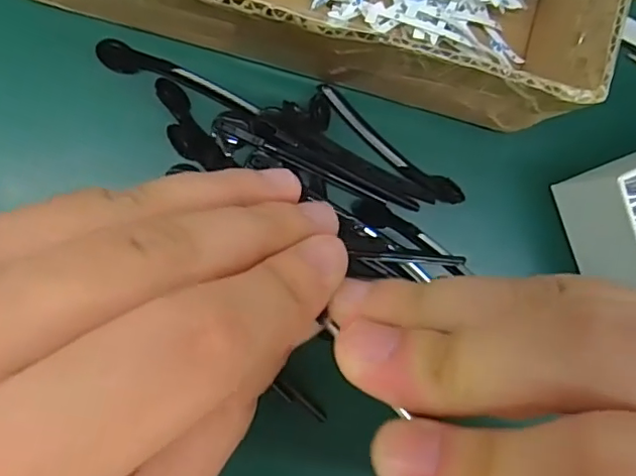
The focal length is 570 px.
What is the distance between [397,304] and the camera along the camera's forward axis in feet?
0.391

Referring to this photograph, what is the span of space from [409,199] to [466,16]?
77 millimetres

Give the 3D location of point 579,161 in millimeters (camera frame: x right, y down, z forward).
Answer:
(114, -33, 249)

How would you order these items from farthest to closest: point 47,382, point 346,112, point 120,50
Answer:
point 346,112 → point 120,50 → point 47,382

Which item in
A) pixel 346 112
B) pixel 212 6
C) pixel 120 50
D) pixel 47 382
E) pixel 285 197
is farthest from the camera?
pixel 346 112

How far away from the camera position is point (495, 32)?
9.30 inches

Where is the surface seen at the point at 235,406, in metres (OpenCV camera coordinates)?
(-0.017, 0.034, 0.116)

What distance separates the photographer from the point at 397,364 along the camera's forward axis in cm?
10.4

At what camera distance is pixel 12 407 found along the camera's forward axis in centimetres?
8.3

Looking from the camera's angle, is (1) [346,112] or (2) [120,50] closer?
(2) [120,50]

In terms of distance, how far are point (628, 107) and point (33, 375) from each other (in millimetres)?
261

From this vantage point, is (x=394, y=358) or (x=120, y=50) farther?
(x=120, y=50)

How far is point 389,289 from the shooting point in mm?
122

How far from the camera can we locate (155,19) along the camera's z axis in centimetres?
19.4

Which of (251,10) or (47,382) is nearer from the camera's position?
(47,382)

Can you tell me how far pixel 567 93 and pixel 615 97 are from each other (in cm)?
9.1

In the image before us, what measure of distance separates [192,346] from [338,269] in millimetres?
41

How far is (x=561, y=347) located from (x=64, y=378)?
0.252 feet

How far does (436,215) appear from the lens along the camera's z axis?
24.2cm

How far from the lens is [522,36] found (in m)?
0.243

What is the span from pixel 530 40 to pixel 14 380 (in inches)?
9.14

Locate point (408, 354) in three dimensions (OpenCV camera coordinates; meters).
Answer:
(0.016, 0.021, 0.104)

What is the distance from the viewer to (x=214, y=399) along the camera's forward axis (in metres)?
0.096
